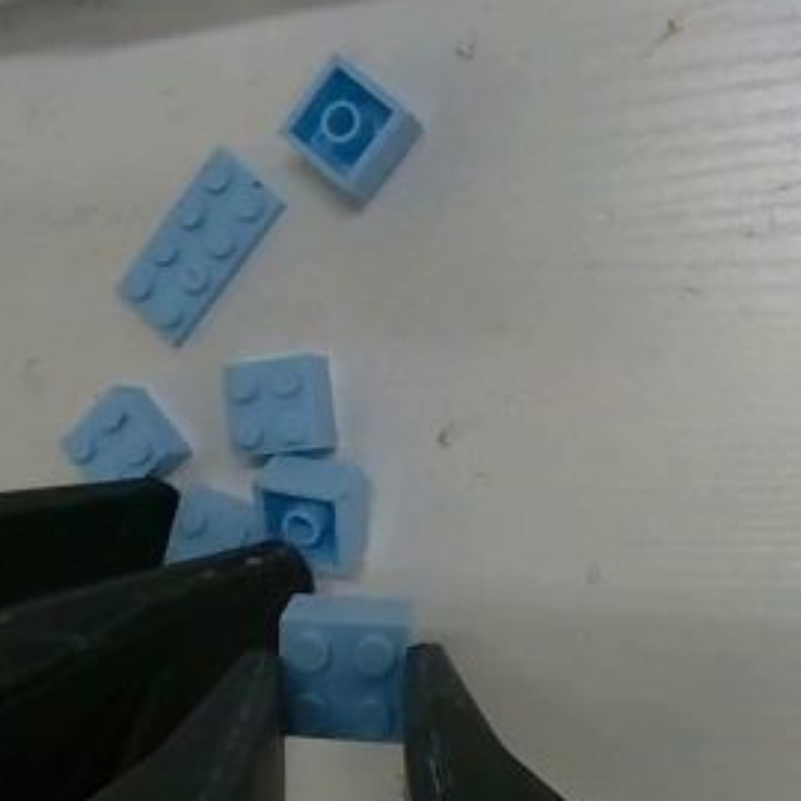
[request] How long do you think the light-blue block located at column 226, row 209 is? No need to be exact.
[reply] I'd put the light-blue block located at column 226, row 209 at 0.03 m.
